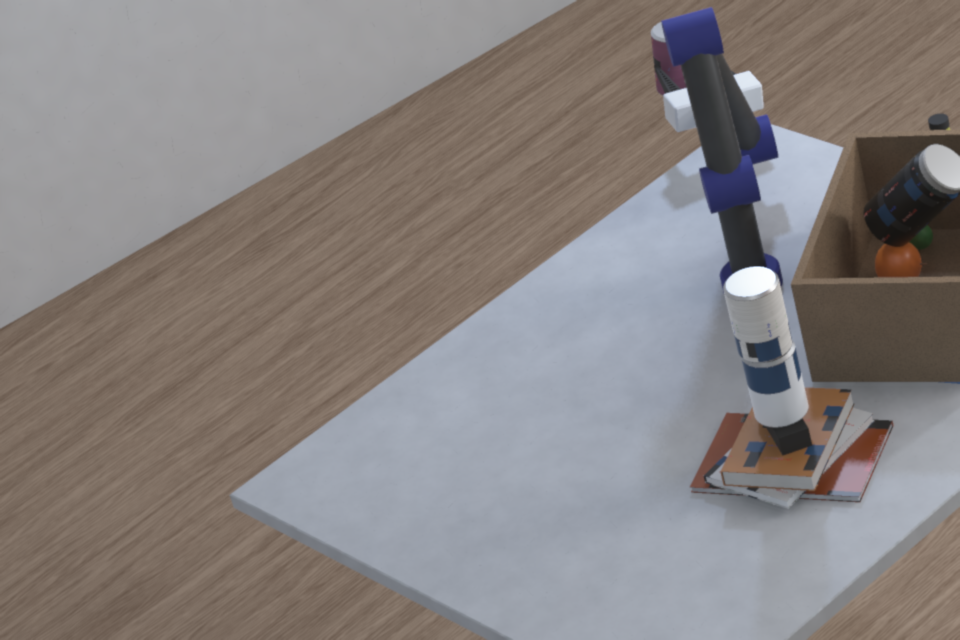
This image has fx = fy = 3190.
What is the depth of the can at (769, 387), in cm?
431.2
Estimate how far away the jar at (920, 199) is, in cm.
450.0
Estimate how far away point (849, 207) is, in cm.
463.8
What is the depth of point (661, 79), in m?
5.031
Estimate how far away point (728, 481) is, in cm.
431.1
